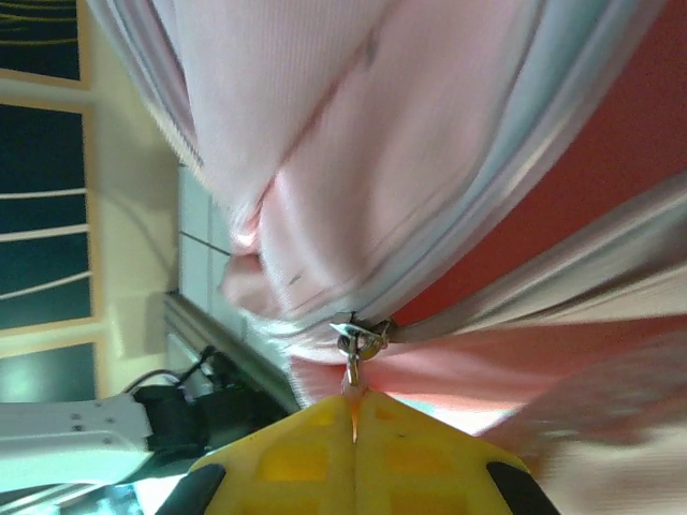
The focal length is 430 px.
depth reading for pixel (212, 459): 6.7 cm
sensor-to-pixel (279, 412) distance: 45.4 cm
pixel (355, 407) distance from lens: 8.3 cm
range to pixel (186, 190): 60.9 cm
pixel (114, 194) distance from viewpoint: 64.4 cm
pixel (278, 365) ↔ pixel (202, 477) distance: 40.5 cm
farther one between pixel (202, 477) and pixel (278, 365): pixel (278, 365)
